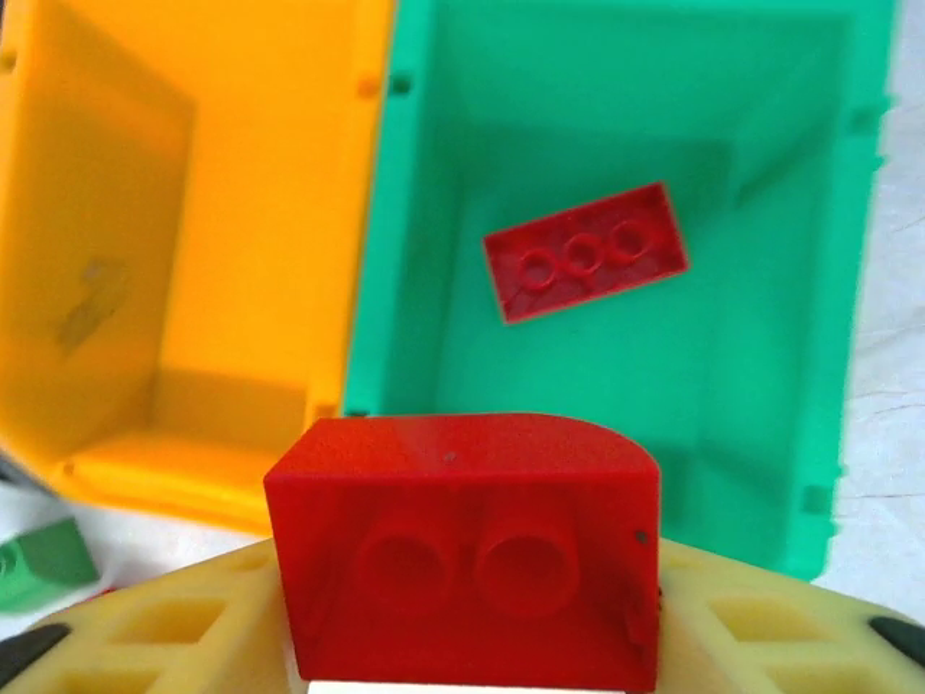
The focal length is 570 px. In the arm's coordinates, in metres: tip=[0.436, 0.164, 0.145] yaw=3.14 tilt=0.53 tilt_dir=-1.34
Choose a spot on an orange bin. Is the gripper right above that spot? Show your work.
Orange bin: at (188, 140)
Where the gripper would land: (464, 563)
Offset right in the image ≈ -0.132 m
Offset up in the image ≈ 0.132 m
Image right, in the arm's axes = (cos(yaw), sin(yaw)) = (cos(3.14), sin(3.14)) = (-1.000, 0.002)
Image up, in the arm's axes = (-sin(yaw), cos(yaw)) = (-0.002, -1.000)
Move = offset right × image right + offset up × image up = -0.132 × (-1.000, 0.002) + 0.132 × (-0.002, -1.000) = (0.132, -0.132) m
New position = tip + move = (0.436, 0.164) + (0.132, -0.132) = (0.568, 0.032) m
Length of the move = √(0.132² + (-0.132)²) = 0.187 m
Lined up (within 0.02 m)? 0.187 ≥ 0.02, so no
